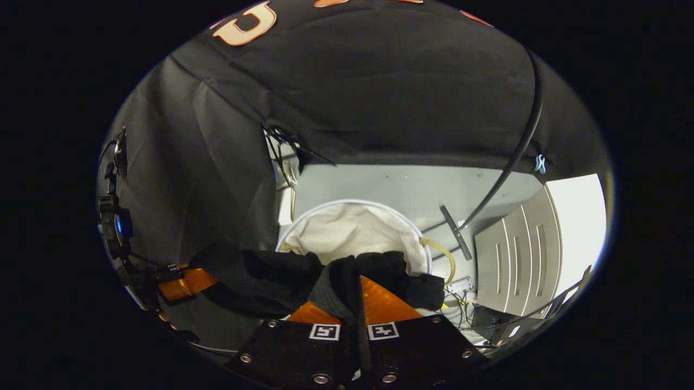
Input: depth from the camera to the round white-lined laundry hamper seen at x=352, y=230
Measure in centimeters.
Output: 62.0 centimeters
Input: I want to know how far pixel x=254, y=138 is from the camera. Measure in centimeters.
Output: 82.6 centimeters
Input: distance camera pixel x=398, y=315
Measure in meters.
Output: 0.081 meters
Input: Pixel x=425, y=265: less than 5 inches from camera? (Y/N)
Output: N
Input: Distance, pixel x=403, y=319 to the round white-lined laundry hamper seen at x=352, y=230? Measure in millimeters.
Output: 547 millimeters
